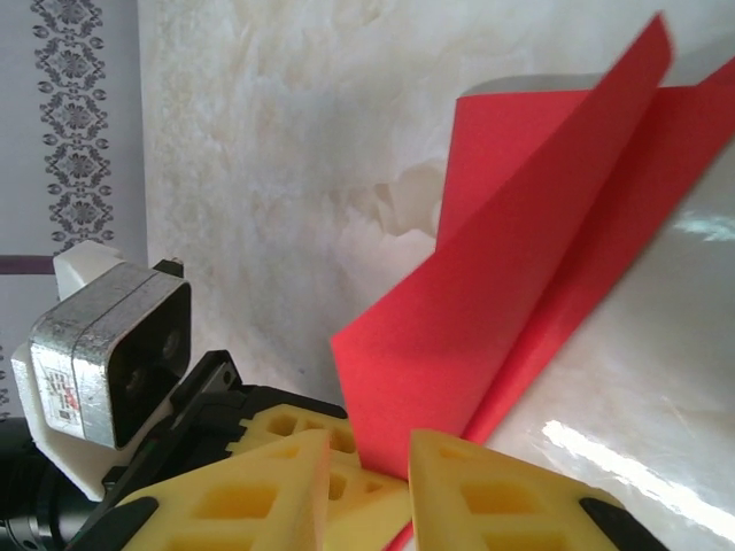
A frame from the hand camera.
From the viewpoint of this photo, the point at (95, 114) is 0.553 m away.
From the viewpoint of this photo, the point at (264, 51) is 0.259 m away.
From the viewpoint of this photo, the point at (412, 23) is 0.160 m away.
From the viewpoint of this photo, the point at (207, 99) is 0.349 m away.
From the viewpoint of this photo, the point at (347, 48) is 0.194 m away.
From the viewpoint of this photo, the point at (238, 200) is 0.310 m away.
